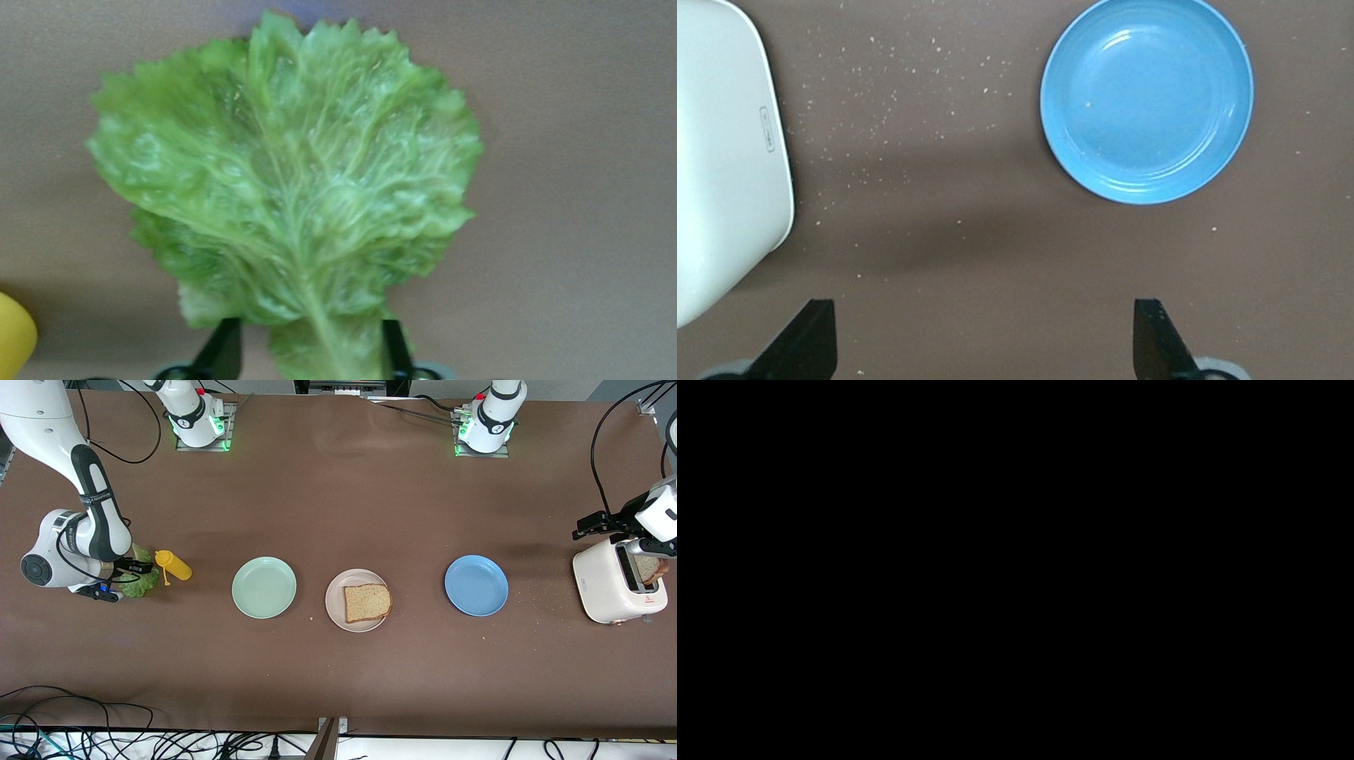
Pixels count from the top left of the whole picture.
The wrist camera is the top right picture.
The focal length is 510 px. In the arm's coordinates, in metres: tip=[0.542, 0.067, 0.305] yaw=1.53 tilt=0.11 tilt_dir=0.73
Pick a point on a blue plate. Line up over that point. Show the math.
Blue plate: pixel (1148, 94)
Spot straight below the gripper: (980, 129)
Gap right in the image ≈ 0.158 m
Gap up in the image ≈ 0.029 m
Image right, in the arm's axes = (cos(yaw), sin(yaw)) = (cos(1.53), sin(1.53)) = (0.041, 0.999)
Image up, in the arm's axes = (-sin(yaw), cos(yaw)) = (-0.999, 0.041)
Move = gap right × image right + gap up × image up = 0.158 × (0.041, 0.999) + 0.029 × (-0.999, 0.041) = (-0.022, 0.159) m
Target = tip + move = (0.542, 0.067) + (-0.022, 0.159) = (0.520, 0.226) m
Distance to move = √((-0.022)² + 0.159²) = 0.161 m
Lined up before the move (within 0.02 m)? 0.161 ≥ 0.02, so no
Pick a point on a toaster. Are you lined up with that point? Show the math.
Toaster: pixel (686, 166)
Spot straight below the gripper: (980, 129)
Gap right in the image ≈ -0.177 m
Gap up in the image ≈ 0.013 m (as if seen from straight overhead; perspective puts the point's pixel below the landing spot)
Image right, in the arm's axes = (cos(yaw), sin(yaw)) = (cos(1.53), sin(1.53)) = (0.041, 0.999)
Image up, in the arm's axes = (-sin(yaw), cos(yaw)) = (-0.999, 0.041)
Move = gap right × image right + gap up × image up = -0.177 × (0.041, 0.999) + 0.013 × (-0.999, 0.041) = (-0.020, -0.176) m
Target = tip + move = (0.542, 0.067) + (-0.020, -0.176) = (0.522, -0.109) m
Distance to move = √((-0.020)² + (-0.176)²) = 0.177 m
Lined up (within 0.02 m)? 0.177 ≥ 0.02, so no
